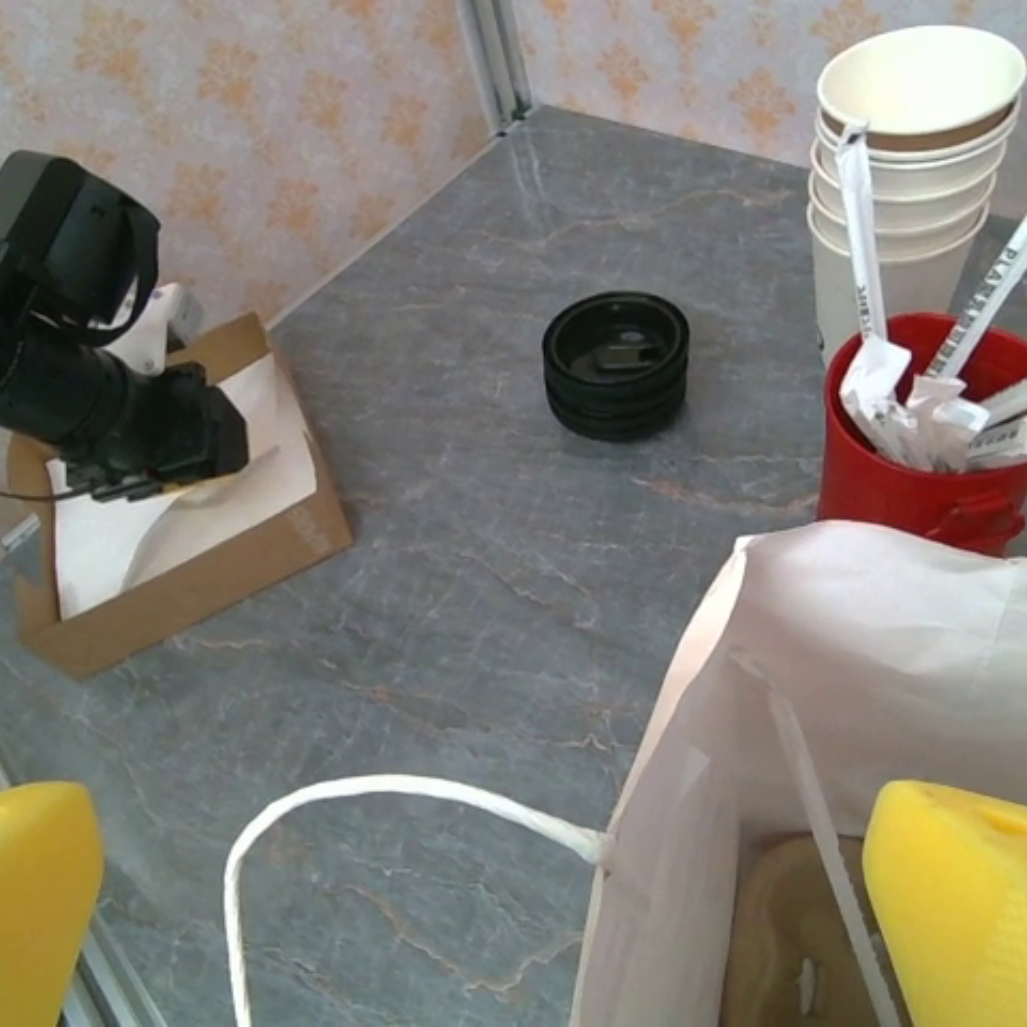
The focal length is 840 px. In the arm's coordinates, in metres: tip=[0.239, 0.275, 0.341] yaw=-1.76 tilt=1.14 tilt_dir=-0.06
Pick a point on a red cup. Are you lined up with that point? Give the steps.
Red cup: pixel (968, 512)
Going straight down, the gripper lands at: (596, 953)
Offset right in the picture ≈ 0.149 m
Offset up in the picture ≈ 0.185 m
Picture right, in the arm's axes = (cos(yaw), sin(yaw)) = (cos(-1.76), sin(-1.76)) = (-0.188, -0.982)
Picture up, in the arm's axes = (-sin(yaw), cos(yaw)) = (0.982, -0.188)
Move = offset right * picture right + offset up * picture up = 0.149 * (-0.188, -0.982) + 0.185 * (0.982, -0.188) = (0.154, -0.181) m
Goal = tip + move = (0.239, 0.275) + (0.154, -0.181) = (0.393, 0.094) m
Length of the move = sqrt(0.154^2 + (-0.181)^2) = 0.238 m
Lined up (within 0.02 m)? 0.238 >= 0.02, so no
